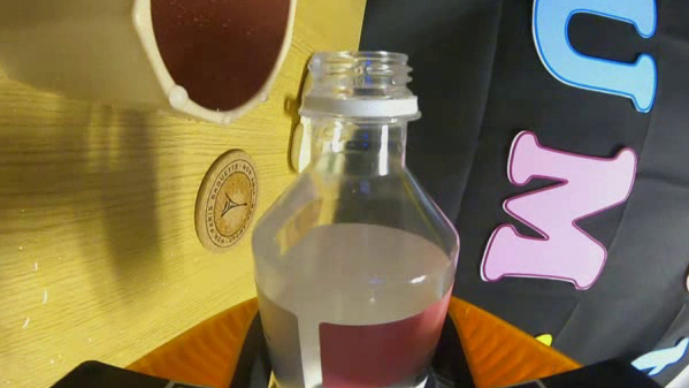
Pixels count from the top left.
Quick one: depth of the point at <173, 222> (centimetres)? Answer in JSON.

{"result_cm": 24}

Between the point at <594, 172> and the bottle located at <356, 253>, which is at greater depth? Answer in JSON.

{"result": "point at <594, 172>"}

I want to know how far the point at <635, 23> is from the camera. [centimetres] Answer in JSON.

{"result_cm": 52}

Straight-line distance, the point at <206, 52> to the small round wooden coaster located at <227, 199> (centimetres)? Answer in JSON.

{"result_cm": 18}

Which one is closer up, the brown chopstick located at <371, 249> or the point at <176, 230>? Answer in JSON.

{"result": null}

